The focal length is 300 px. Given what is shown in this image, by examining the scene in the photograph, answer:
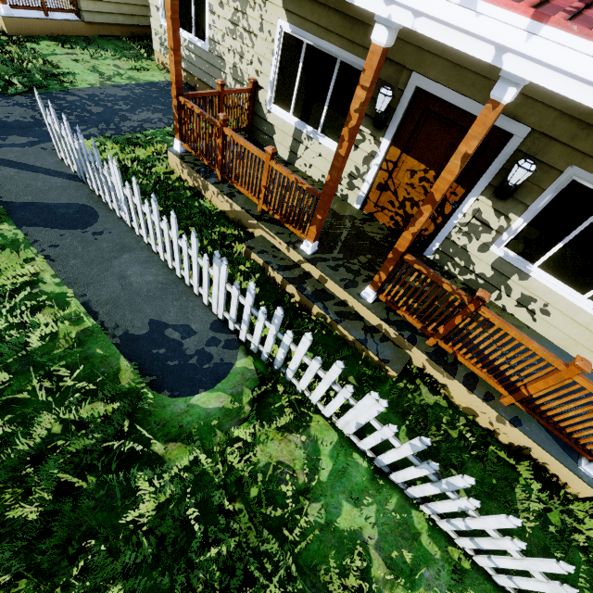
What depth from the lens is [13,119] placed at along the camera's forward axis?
582 centimetres

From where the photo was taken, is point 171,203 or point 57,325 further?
point 171,203

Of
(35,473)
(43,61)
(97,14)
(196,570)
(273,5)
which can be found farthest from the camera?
(97,14)

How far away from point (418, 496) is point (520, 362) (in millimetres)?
2544

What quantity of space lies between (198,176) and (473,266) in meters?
5.02

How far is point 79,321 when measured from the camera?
367cm

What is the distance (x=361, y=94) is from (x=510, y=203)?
8.92 ft

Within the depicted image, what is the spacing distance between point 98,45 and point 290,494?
40.7ft

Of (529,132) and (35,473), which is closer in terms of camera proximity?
(35,473)

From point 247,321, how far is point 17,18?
11073 millimetres

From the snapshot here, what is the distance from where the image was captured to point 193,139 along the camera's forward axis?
5273mm

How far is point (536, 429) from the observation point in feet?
11.9

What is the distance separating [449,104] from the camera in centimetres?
413

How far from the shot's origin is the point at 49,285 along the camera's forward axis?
3848 millimetres

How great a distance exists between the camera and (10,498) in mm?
2490

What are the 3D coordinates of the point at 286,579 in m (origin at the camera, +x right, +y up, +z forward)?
(-0.09, -2.57, 2.70)

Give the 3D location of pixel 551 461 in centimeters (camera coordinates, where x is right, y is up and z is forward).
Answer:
(301, -195, 350)

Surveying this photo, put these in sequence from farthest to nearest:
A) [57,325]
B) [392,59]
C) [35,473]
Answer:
[392,59]
[57,325]
[35,473]

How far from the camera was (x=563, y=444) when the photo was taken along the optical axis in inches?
141

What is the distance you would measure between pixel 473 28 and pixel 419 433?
3.94 metres

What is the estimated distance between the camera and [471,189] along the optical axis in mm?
4461

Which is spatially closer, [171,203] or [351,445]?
[351,445]

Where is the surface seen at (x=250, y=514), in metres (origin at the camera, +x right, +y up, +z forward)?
(-0.45, -2.14, 2.91)
